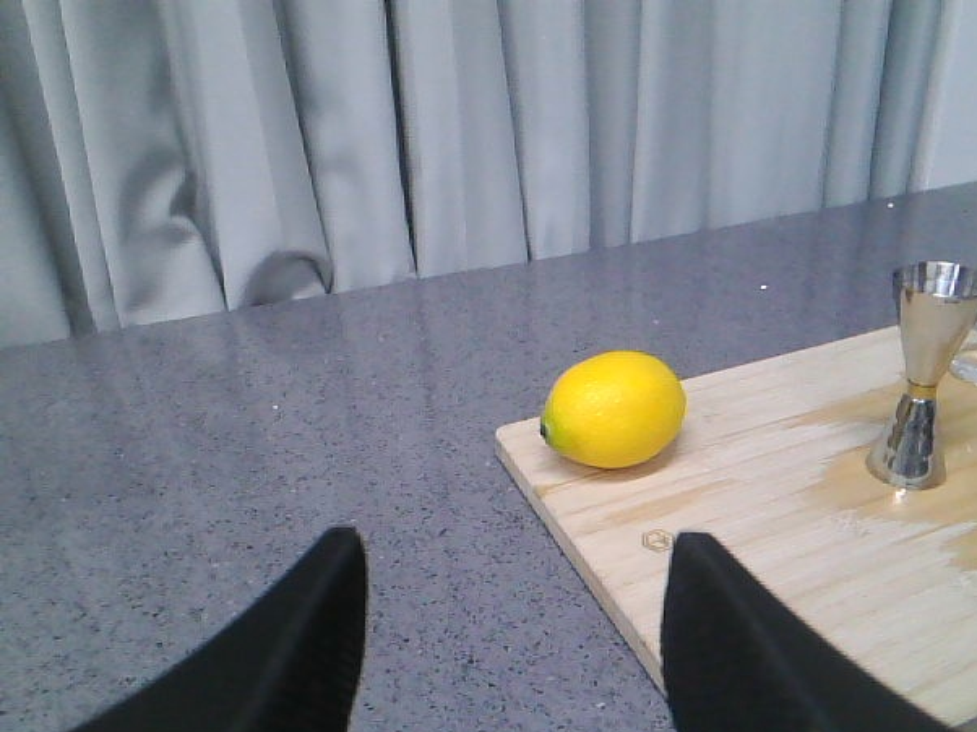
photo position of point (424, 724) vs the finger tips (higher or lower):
Lower.
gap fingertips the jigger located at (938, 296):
34.5 cm.
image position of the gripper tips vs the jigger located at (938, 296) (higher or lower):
Lower.
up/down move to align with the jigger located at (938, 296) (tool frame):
3.7 cm down.
